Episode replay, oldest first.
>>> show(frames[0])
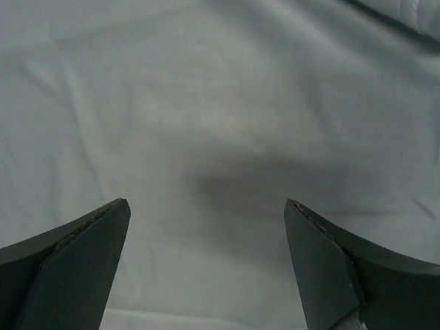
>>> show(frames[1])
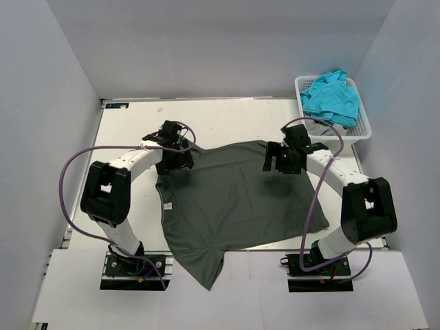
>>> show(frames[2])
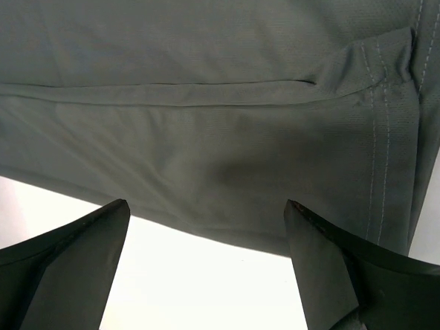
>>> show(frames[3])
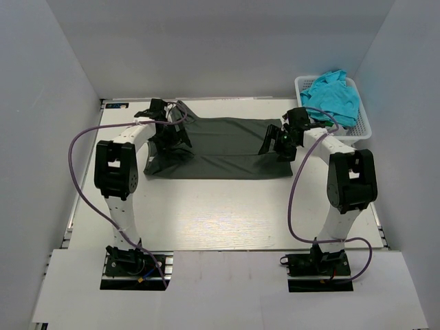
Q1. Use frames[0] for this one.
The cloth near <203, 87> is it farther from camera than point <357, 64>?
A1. yes

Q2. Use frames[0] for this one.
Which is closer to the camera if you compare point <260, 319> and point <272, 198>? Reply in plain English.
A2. Closer: point <272, 198>

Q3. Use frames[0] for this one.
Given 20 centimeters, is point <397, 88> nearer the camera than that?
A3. yes

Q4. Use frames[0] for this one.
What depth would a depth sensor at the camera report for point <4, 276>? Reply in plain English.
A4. That's 6.2 centimeters.

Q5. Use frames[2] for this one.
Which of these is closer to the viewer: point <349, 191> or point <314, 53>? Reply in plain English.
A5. Point <314, 53> is closer.

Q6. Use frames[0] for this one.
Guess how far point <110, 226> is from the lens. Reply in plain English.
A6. I'd say 12.3 centimeters.

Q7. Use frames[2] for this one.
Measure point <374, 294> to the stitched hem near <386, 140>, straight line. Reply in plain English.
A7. 10.7 centimeters or so.

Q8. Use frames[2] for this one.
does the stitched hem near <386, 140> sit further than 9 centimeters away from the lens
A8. yes

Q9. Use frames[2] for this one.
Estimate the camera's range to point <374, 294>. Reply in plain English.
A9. About 6.5 centimeters.

